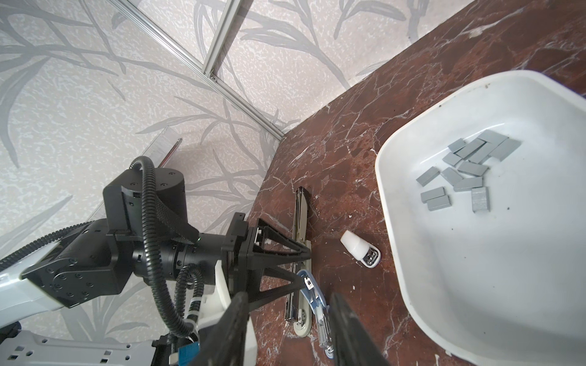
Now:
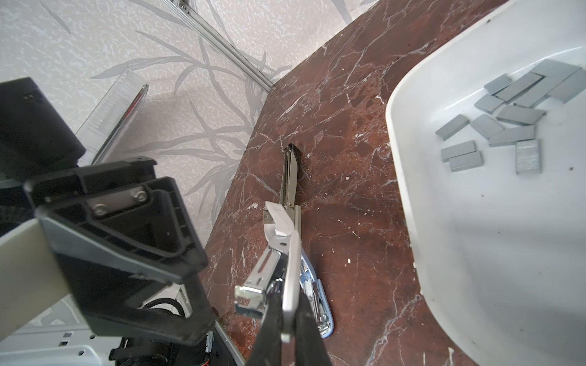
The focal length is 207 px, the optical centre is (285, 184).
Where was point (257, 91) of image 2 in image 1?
[270, 139]
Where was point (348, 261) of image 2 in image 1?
[353, 287]
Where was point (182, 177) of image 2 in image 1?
[202, 216]
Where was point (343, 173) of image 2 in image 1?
[346, 212]
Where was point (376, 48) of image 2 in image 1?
[369, 111]
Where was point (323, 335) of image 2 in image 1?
[330, 356]
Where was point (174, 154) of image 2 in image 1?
[196, 195]
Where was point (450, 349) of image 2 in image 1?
[436, 356]
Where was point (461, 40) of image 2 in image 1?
[424, 117]
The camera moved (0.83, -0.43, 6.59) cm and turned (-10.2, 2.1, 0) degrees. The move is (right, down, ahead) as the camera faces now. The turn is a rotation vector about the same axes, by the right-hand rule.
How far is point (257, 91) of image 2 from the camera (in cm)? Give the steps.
Match in image 1: (270, 139)
Lens distortion: small
With the camera's turn undone = (270, 139) rotated by (10.2, -2.1, 0) degrees = (261, 98)
Disparity in y = 98 − 91 = 7 px, too small to triangulate
Depth by eye ≈ 85.0 cm
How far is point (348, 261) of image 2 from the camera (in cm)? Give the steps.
Match in image 1: (353, 287)
Lens distortion: small, but non-square pixels can throw off triangulation
Depth by eye ≈ 25.6 cm
